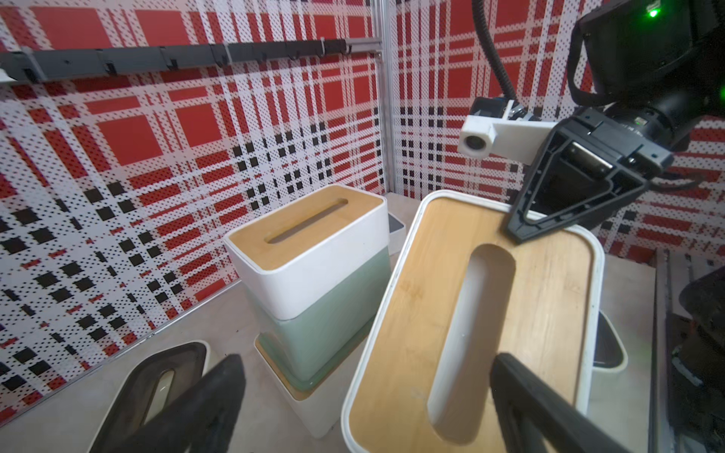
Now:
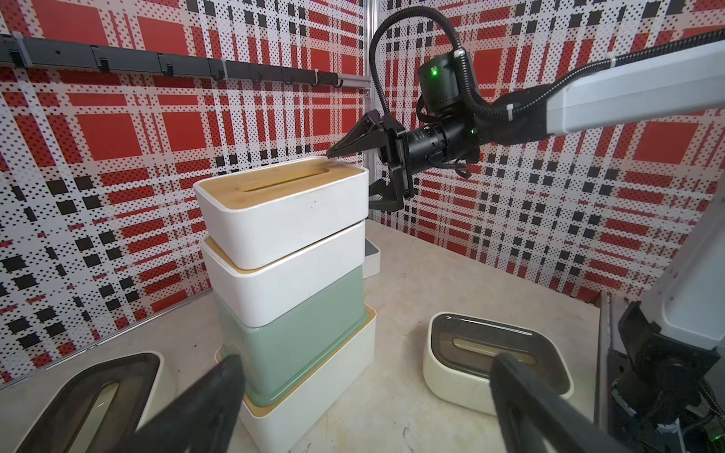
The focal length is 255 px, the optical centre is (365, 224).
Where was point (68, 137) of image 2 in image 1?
[94, 147]
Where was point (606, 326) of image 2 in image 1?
[663, 287]
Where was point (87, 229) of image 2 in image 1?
[127, 231]
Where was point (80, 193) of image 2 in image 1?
[115, 199]
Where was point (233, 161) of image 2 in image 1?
[250, 149]
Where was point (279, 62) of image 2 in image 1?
[282, 37]
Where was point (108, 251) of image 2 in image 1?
[148, 250]
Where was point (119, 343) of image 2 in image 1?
[172, 331]
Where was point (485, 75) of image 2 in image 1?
[512, 13]
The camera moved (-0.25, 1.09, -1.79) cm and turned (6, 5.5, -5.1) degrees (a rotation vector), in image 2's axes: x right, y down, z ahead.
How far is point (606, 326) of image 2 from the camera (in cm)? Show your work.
Match in image 1: (663, 287)
Lens distortion: small
Corrected for the turn = (663, 287) rotated by (-6, -5.5, 5.1) degrees = (612, 332)
Parallax in x = 612 - 606 = 6 px, too small to triangulate
Depth ≈ 52.0 cm
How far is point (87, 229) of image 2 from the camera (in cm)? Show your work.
Match in image 1: (127, 231)
Lens distortion: small
Corrected for the turn = (127, 231) rotated by (-6, -5.5, 5.1) degrees = (74, 235)
Parallax in x = 74 - 87 = -13 px
Pixels from centre = 74 - 365 = -291 px
Depth = (focal length * move right - pixels from centre * move ahead) / parallax = (255 * (-0.25) - (-291) * (-1.79)) / (-13) = (-63.75 - 520.89) / (-13) = -584.64 / (-13) = 45.0 cm
